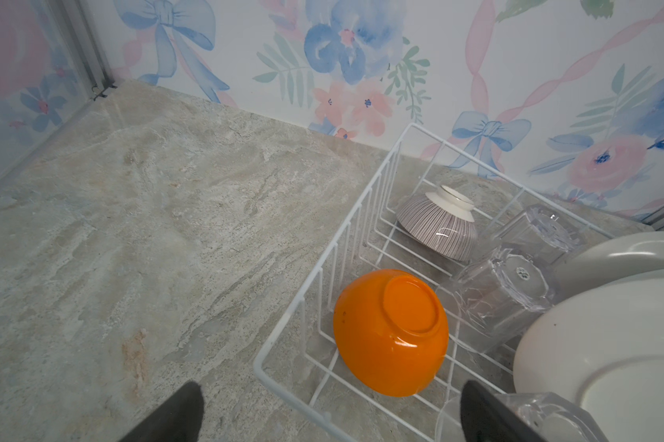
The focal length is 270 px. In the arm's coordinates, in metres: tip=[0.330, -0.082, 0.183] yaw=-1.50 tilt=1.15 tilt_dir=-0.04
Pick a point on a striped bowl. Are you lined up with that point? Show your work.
Striped bowl: at (437, 225)
Spot straight below the gripper: (281, 439)
Offset right in the image ≈ 0.166 m
Offset up in the image ≈ 0.203 m
Image right, in the arm's axes = (cos(yaw), sin(yaw)) = (cos(-1.50), sin(-1.50)) = (0.071, -0.997)
Image up, in the arm's axes = (-sin(yaw), cos(yaw)) = (0.997, 0.071)
Move = offset right * image right + offset up * image up = 0.166 * (0.071, -0.997) + 0.203 * (0.997, 0.071) = (0.214, -0.151) m
Goal = tip + move = (0.330, -0.082) + (0.214, -0.151) = (0.544, -0.233) m
Distance to move = sqrt(0.214^2 + (-0.151)^2) = 0.262 m
Lined up (within 0.02 m)? 0.262 >= 0.02, so no
